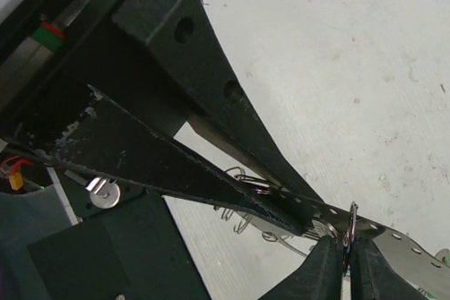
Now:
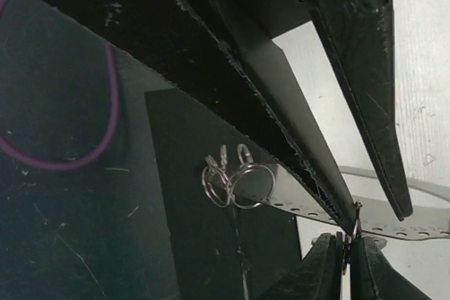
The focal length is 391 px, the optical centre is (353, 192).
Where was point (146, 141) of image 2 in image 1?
[41, 294]
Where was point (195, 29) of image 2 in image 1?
moved
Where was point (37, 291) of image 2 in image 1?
out of view
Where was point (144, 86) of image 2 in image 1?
[26, 239]
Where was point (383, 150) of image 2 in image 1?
moved
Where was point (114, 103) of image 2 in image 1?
out of view
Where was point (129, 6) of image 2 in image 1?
moved
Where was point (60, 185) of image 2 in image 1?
out of view
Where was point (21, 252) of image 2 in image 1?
out of view
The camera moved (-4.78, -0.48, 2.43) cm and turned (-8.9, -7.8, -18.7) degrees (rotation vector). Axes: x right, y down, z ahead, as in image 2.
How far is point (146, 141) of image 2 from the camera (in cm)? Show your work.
In image 1: (41, 294)
Lens distortion: too large to triangulate
Depth ≈ 39.9 cm
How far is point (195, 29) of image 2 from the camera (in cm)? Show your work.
In image 1: it moved, so can't triangulate
Depth ≈ 8.0 cm
